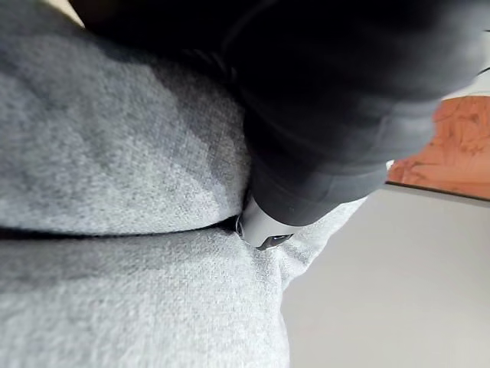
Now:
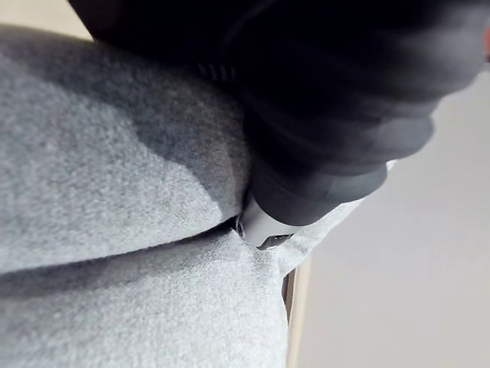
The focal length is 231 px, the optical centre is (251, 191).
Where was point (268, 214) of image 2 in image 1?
on the gripper
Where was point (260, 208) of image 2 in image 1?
on the gripper
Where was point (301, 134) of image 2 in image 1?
on the gripper
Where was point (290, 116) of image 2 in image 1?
on the gripper
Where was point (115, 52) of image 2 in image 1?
on the gripper
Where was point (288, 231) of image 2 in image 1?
on the gripper
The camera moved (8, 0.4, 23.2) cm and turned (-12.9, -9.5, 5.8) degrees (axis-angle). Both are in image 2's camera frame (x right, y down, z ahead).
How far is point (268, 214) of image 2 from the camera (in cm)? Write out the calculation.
Match in image 1: it moves with the camera, so can't triangulate
Depth ≈ 7.1 cm
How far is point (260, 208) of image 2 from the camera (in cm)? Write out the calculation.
Match in image 1: it moves with the camera, so can't triangulate
Depth ≈ 7.1 cm
